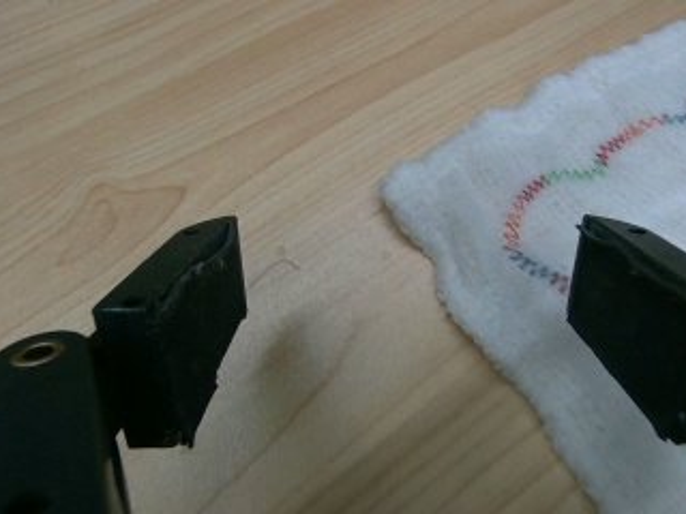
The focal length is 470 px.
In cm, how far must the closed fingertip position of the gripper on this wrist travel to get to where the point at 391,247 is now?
1.6

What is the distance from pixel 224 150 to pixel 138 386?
0.088 meters

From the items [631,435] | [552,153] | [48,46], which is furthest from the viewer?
[48,46]

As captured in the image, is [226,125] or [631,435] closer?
[631,435]

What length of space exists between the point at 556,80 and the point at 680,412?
0.111 meters

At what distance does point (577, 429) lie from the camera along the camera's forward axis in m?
0.099

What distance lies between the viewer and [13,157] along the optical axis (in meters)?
0.148

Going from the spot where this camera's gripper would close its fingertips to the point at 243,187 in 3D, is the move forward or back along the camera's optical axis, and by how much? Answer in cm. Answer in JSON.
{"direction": "forward", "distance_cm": 2.9}

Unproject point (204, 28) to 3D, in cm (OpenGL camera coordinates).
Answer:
(-4.8, 8.0, -16.6)

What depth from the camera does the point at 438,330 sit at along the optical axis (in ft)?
0.368

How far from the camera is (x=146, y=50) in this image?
16.4cm

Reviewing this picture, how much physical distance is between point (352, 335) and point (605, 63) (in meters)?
0.119

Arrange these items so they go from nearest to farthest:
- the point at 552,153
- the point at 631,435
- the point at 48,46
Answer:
the point at 631,435, the point at 552,153, the point at 48,46

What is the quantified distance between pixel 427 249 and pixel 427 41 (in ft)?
0.255

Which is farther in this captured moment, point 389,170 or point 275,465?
point 389,170

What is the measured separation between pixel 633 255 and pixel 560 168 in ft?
0.196

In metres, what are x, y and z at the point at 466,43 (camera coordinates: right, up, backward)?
(0.041, 0.071, -0.152)

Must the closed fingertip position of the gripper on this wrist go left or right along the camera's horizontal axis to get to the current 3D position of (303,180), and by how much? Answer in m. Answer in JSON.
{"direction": "left", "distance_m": 0.024}

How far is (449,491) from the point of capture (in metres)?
0.097

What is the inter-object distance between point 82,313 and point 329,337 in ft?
0.210

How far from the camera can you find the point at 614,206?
12.1cm

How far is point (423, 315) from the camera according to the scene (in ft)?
0.374

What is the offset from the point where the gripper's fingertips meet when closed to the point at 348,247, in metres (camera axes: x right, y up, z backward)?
(-0.011, -0.002, -0.017)

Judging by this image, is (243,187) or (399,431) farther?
(243,187)

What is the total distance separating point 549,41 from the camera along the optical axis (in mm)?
149

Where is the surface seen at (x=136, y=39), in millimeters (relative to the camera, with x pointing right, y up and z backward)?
(-71, 76, -166)

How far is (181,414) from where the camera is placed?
7.2cm
